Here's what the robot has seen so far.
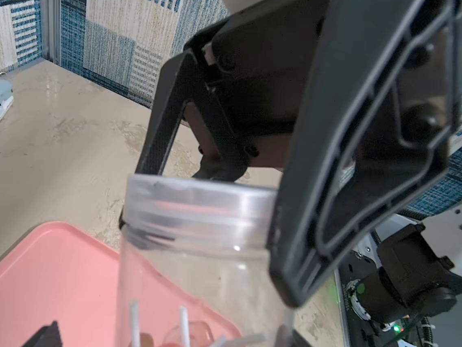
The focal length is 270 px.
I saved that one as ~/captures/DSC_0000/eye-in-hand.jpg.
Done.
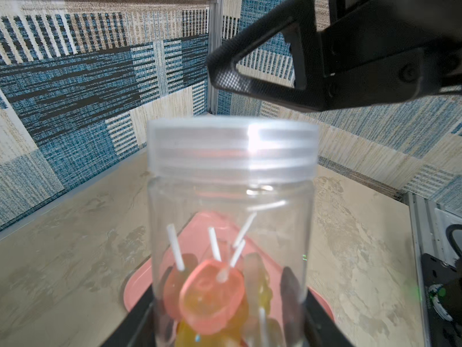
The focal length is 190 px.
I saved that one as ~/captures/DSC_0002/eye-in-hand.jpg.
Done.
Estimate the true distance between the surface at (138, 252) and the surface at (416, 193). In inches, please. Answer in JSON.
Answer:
{"result_in": 29.3}
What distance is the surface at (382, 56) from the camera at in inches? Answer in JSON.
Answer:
{"result_in": 3.6}
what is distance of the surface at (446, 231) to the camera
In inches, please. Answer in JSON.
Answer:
{"result_in": 18.8}
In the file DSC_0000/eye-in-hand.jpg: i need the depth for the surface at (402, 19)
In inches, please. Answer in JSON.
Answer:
{"result_in": 2.9}
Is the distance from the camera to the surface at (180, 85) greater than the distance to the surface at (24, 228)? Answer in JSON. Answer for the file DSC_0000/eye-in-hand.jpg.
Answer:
{"result": false}
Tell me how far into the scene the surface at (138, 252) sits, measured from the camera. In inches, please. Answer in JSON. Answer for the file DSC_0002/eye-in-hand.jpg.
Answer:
{"result_in": 14.6}
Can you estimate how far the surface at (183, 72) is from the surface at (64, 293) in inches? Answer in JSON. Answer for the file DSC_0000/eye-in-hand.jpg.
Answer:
{"result_in": 11.2}
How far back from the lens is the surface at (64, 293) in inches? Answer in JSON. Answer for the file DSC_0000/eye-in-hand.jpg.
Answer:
{"result_in": 10.8}
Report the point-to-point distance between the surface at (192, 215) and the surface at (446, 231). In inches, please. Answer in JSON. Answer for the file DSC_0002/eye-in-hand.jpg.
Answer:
{"result_in": 27.2}
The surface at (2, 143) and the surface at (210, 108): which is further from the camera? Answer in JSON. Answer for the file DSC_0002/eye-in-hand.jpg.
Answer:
{"result": "surface at (210, 108)"}
